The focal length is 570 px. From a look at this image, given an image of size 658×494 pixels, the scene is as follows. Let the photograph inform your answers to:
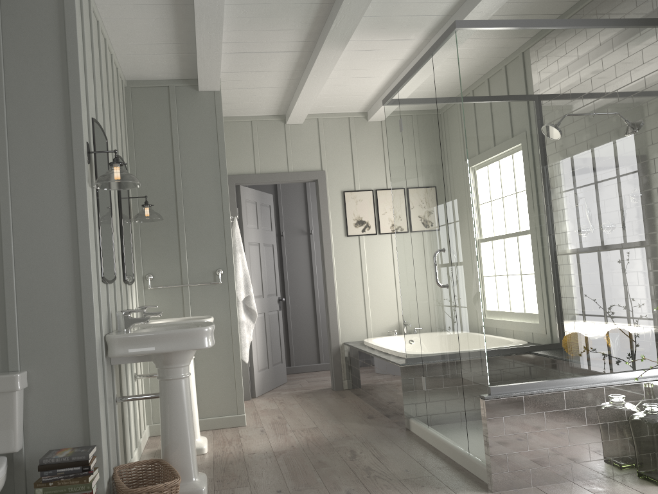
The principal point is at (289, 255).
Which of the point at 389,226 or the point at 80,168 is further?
the point at 389,226

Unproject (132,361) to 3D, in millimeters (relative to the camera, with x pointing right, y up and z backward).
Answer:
(-842, -565, -3051)

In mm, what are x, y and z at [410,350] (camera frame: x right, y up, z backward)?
(837, -653, -3909)

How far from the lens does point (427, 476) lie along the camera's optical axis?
3038 millimetres

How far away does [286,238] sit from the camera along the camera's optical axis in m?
6.97

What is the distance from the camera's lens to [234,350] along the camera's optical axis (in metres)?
4.49

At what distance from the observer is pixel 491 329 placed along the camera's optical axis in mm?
2845

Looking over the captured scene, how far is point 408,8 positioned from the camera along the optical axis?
3.64 meters

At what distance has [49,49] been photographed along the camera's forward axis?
2.71 m

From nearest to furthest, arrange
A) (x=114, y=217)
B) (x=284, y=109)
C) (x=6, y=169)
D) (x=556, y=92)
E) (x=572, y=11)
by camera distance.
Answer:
1. (x=6, y=169)
2. (x=556, y=92)
3. (x=114, y=217)
4. (x=572, y=11)
5. (x=284, y=109)

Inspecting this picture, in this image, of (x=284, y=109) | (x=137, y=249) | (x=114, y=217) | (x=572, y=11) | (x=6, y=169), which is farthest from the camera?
(x=284, y=109)

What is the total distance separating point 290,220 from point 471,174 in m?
4.21

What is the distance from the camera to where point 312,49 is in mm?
4172

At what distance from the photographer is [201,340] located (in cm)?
290

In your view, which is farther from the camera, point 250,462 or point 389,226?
point 389,226

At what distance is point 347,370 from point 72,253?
11.5 ft

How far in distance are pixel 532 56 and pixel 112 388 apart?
2.82m

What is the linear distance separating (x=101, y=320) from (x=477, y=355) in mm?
1916

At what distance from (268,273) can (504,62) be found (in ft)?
11.9

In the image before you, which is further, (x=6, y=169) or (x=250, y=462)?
(x=250, y=462)

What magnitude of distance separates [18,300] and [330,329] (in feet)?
11.4

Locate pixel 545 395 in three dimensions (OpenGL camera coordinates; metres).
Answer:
(1.27, -0.69, -2.82)

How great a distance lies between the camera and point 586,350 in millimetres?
2910
